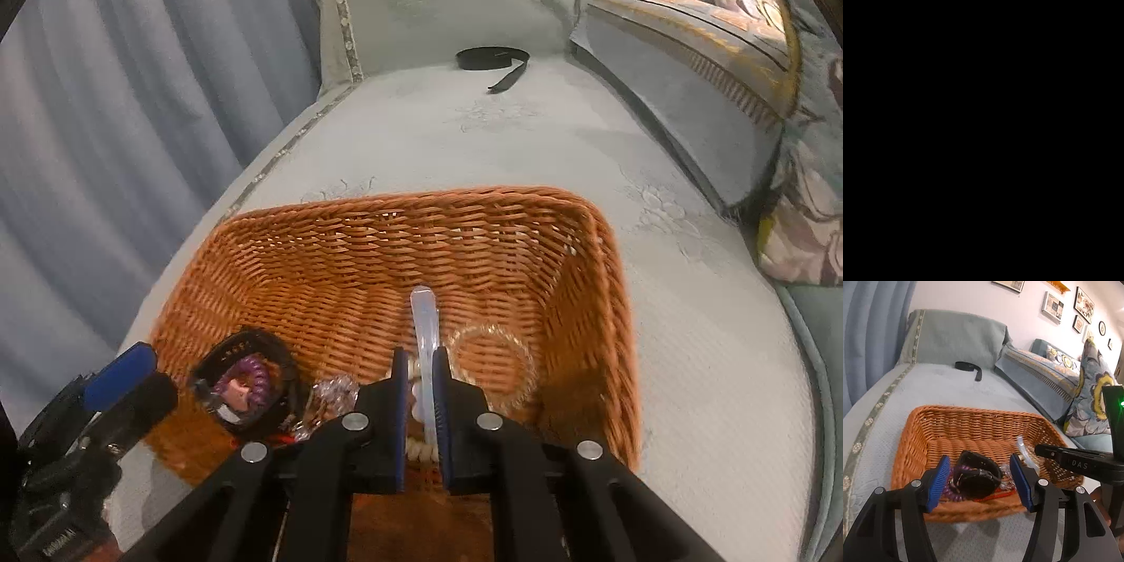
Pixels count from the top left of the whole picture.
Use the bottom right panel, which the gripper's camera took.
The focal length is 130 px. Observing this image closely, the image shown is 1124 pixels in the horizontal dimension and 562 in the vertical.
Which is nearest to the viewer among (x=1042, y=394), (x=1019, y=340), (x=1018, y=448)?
(x=1018, y=448)

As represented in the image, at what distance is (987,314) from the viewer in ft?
2.939

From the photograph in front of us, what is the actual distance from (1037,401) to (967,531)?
1.882 ft

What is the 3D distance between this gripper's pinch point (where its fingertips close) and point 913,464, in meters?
0.092

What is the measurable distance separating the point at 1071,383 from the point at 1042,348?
2.853 ft

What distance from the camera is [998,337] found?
923 mm

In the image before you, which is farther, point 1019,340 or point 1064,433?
point 1019,340

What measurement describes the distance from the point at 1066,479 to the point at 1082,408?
0.310 meters

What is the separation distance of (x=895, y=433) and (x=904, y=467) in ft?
0.474

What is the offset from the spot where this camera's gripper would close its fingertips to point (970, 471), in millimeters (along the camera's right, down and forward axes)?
(-12, 18, 11)

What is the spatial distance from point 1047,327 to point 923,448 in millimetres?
1598

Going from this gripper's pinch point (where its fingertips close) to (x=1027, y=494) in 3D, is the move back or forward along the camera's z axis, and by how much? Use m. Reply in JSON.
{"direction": "back", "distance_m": 0.060}

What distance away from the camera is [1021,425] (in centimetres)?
29.2

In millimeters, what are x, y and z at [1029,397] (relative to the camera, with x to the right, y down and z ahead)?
(230, -122, 633)

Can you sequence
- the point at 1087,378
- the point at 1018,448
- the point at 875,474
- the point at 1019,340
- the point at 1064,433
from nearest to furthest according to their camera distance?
the point at 875,474 < the point at 1018,448 < the point at 1087,378 < the point at 1064,433 < the point at 1019,340

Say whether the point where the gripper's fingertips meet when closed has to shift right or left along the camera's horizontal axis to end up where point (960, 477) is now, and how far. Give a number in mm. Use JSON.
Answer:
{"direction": "left", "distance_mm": 23}

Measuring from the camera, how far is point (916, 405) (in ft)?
1.120

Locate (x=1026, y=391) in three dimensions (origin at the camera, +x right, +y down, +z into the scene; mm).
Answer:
(225, -159, 653)

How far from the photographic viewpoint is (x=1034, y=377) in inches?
25.08

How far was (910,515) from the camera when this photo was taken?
0.045 meters

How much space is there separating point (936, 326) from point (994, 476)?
1025mm

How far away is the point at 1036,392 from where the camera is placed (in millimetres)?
601

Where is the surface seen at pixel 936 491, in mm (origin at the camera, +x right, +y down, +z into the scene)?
(-31, 46, 76)

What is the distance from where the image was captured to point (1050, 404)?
1.710 feet

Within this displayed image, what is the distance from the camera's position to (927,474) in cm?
8.4

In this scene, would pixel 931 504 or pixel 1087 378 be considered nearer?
pixel 931 504

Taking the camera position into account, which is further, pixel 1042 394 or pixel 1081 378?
pixel 1042 394
